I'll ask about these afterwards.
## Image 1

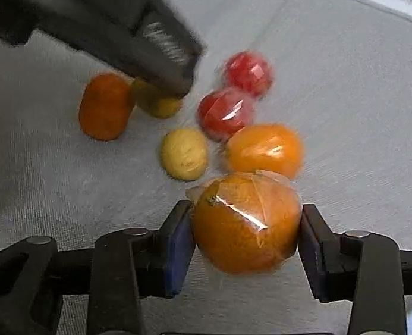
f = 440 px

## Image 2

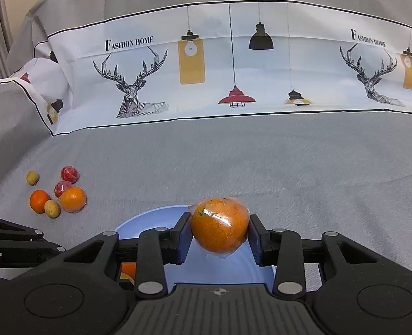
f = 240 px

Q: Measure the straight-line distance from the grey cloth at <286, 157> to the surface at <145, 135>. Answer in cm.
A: 26.4cm.
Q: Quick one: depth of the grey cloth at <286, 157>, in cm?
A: 35.8cm.
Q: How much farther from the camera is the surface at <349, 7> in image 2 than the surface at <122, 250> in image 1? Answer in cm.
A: 31.1cm.
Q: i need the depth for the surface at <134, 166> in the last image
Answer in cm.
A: 38.1cm.
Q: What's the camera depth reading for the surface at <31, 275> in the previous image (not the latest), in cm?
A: 8.1cm.
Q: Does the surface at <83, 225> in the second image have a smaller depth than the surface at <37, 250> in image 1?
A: No.
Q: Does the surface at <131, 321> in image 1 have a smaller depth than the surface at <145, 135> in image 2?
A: Yes.
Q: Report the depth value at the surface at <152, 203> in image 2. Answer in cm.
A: 32.3cm.
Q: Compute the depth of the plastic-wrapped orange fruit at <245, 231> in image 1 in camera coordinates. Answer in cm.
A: 12.3cm.
